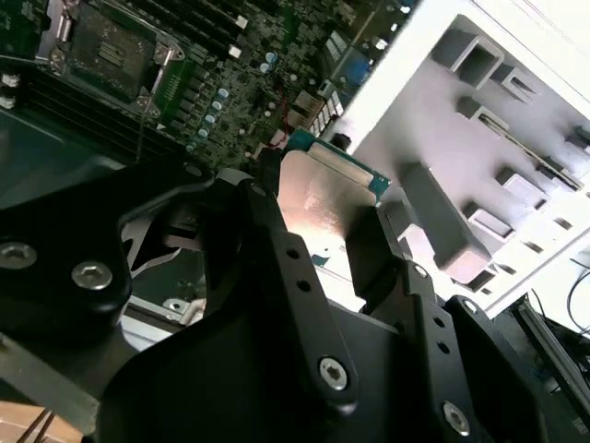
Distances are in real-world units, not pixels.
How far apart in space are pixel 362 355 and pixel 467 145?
0.332 m

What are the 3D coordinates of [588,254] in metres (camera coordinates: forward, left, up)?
(1.305, -1.066, -0.125)

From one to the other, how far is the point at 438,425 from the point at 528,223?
415mm

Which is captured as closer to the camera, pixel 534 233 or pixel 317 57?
pixel 317 57

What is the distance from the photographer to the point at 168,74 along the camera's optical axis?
303 mm

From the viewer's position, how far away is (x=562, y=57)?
31.1 centimetres

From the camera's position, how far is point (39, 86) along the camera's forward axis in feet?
1.005

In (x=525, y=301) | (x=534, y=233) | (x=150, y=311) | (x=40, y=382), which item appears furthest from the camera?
(x=525, y=301)

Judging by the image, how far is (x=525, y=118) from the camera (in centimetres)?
33.8

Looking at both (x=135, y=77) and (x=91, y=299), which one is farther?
(x=135, y=77)

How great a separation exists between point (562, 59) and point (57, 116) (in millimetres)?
444

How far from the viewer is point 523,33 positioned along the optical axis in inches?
11.77

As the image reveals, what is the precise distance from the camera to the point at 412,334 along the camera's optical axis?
8.7 centimetres

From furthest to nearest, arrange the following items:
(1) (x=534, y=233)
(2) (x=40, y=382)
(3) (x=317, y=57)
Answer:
1. (1) (x=534, y=233)
2. (3) (x=317, y=57)
3. (2) (x=40, y=382)

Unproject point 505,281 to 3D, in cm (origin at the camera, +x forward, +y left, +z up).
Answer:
(45.6, -26.7, -7.7)

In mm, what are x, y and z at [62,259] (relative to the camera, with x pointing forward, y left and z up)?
(64, 41, -7)

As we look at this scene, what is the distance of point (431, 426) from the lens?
0.063 m

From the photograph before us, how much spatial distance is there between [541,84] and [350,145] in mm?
251

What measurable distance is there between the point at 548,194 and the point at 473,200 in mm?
78

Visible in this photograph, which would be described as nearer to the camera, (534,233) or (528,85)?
(528,85)

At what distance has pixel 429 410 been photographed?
0.065 metres

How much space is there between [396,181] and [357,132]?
0.212 meters

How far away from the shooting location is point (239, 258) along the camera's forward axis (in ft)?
0.312
